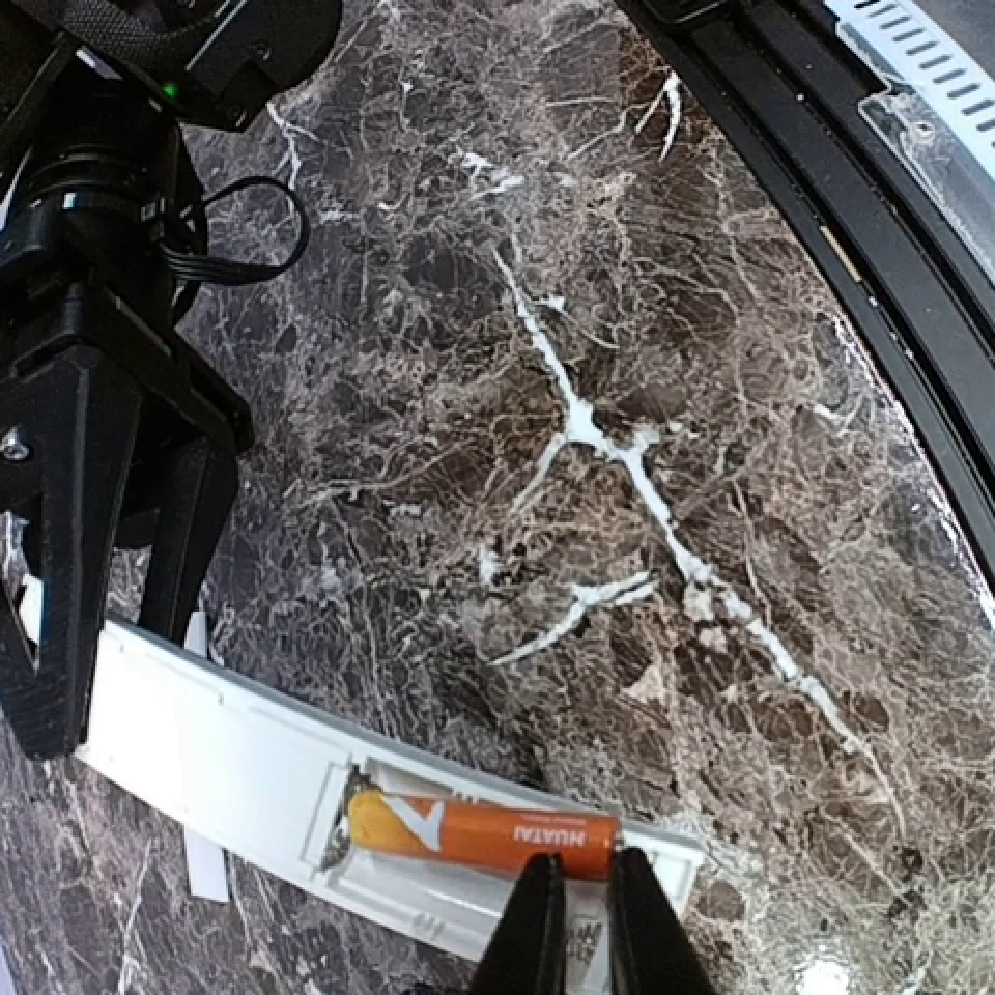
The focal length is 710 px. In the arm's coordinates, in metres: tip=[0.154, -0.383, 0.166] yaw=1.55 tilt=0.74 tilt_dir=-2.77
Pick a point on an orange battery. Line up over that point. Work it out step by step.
Orange battery: at (490, 838)
Spot straight below the gripper: (731, 761)
Error right in the image ≈ -0.013 m
Error up in the image ≈ 0.006 m, ignoring height (the point only appears below the landing spot because of the viewpoint)
Image right, in the arm's axes = (cos(yaw), sin(yaw)) = (cos(1.55), sin(1.55)) = (0.021, 1.000)
Image up, in the arm's axes = (-sin(yaw), cos(yaw)) = (-1.000, 0.021)
Move = error right × image right + error up × image up = -0.013 × (0.021, 1.000) + 0.006 × (-1.000, 0.021) = (-0.006, -0.013) m
New position = tip + move = (0.154, -0.383) + (-0.006, -0.013) = (0.148, -0.396) m
Distance to move = √((-0.006)² + (-0.013)²) = 0.014 m
Lined up already (within 0.02 m)? 0.014 < 0.02, so yes
